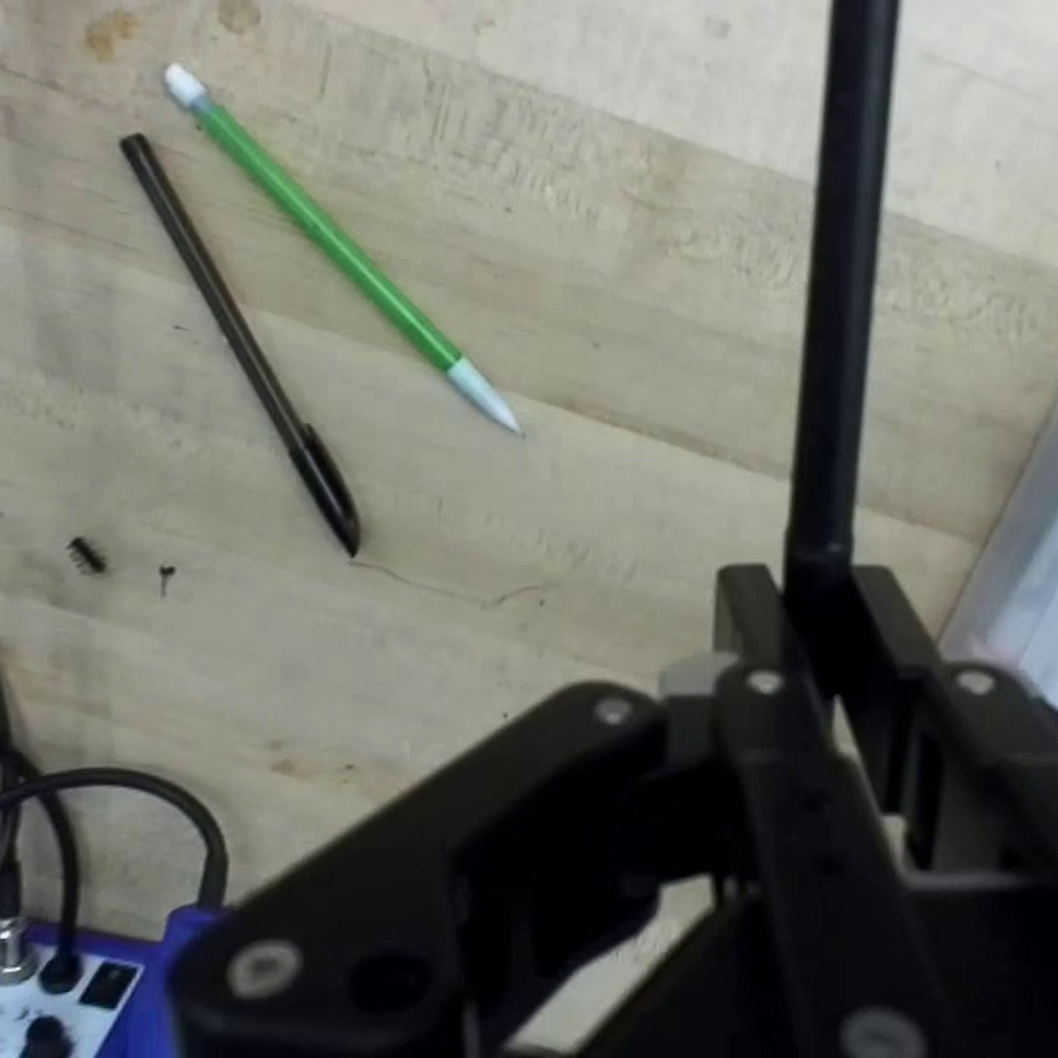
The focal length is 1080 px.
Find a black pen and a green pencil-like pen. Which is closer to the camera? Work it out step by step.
Black pen: pixel (299, 435), depth ≈ 35.9 cm
Green pencil-like pen: pixel (221, 127), depth ≈ 31.9 cm
Comparison: 31.9 < 35.9
Answer: green pencil-like pen
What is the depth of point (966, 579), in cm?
37.2
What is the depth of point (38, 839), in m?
0.44
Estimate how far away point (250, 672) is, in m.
0.41
